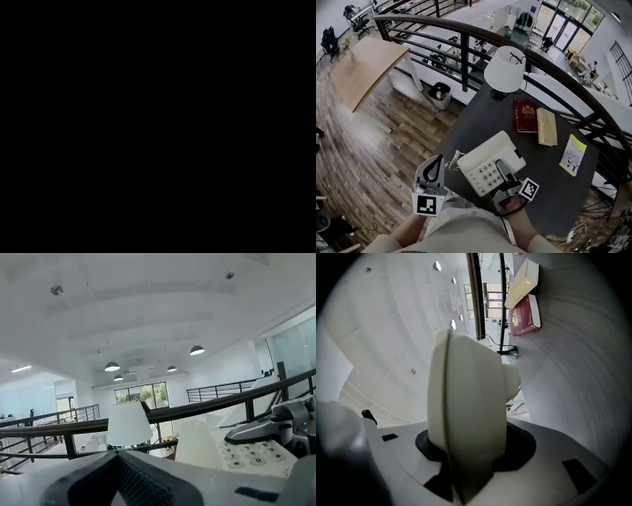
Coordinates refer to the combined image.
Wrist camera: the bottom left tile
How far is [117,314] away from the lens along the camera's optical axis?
11.923 feet

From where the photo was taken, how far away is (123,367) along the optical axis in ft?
21.427

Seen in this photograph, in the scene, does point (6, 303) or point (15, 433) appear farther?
point (6, 303)

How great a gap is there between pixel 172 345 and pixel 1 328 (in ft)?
19.948

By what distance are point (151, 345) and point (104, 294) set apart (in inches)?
123.30

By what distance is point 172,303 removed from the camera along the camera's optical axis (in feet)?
12.681

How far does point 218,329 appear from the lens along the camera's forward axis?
5.666 meters

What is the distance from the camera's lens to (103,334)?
419.7 centimetres

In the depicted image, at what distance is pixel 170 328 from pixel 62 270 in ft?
12.945

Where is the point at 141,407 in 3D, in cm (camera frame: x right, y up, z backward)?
(-7.1, -13.0, -60.5)

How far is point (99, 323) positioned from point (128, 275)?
5.743ft

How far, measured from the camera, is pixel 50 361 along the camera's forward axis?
109.74 inches

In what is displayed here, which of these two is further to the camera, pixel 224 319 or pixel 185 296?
pixel 224 319

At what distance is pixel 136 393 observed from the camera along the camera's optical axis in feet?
23.338

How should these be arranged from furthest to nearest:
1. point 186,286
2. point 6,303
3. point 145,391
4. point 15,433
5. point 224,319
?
point 145,391
point 224,319
point 186,286
point 6,303
point 15,433

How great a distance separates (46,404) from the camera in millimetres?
3997

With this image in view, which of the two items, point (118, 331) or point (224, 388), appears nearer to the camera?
point (118, 331)

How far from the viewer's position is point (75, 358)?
4386 mm

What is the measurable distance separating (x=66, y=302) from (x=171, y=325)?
3.492 meters

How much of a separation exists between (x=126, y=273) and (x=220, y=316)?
12.665 ft

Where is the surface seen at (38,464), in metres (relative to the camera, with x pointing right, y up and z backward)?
(-2.035, -1.587, -1.473)

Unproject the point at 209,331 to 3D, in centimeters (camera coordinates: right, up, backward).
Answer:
(234.5, 211.9, -599.1)

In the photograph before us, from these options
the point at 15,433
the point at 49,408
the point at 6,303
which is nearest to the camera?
the point at 15,433
